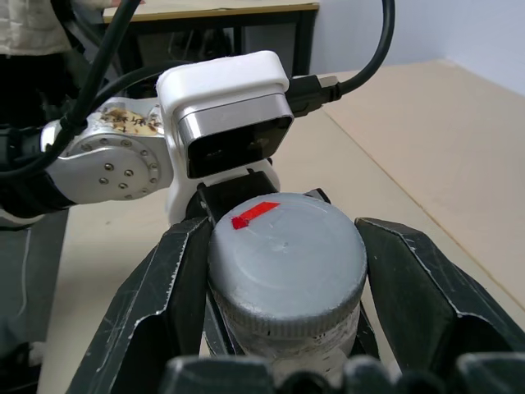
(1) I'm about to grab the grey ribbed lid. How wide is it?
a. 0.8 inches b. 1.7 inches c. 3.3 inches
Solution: b.
